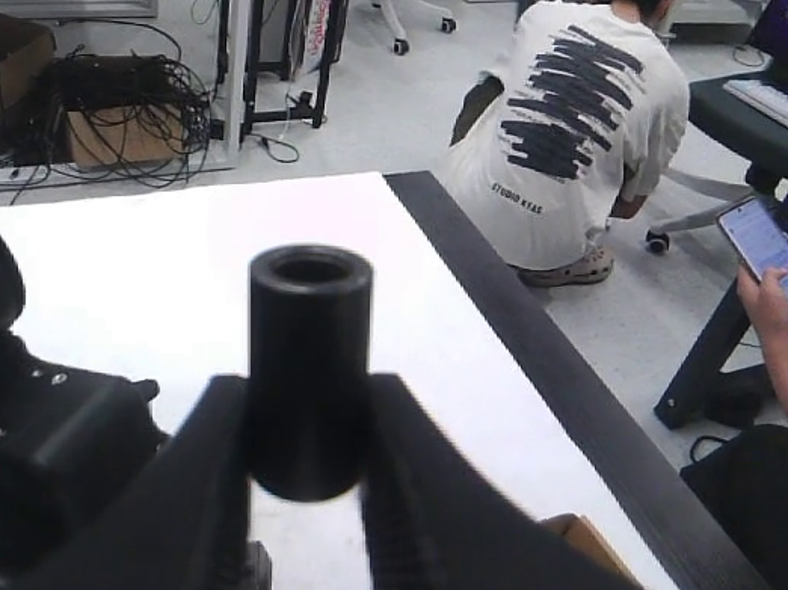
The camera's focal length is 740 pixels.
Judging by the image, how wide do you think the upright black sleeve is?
1.7 cm.
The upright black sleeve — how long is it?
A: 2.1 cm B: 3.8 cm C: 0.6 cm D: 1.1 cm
B
